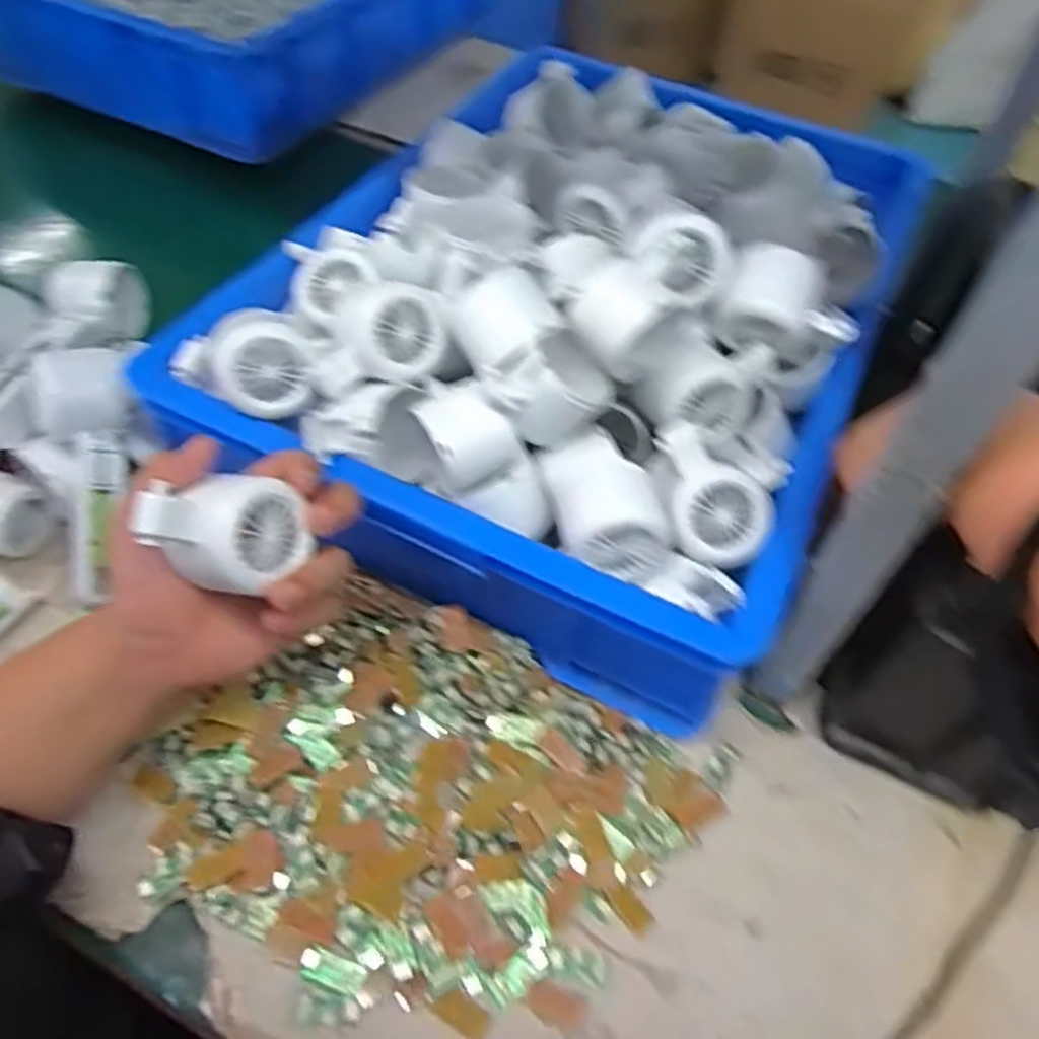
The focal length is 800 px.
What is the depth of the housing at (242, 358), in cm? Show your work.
Edges: (169, 365), (314, 365)
Real size ≈ 8.9 cm
Size in pixels = 314 - 169 = 145 px
Distance from the camera = focal length × real size / size in pixels = 800 × 8.9 / 145 = 49.1 cm
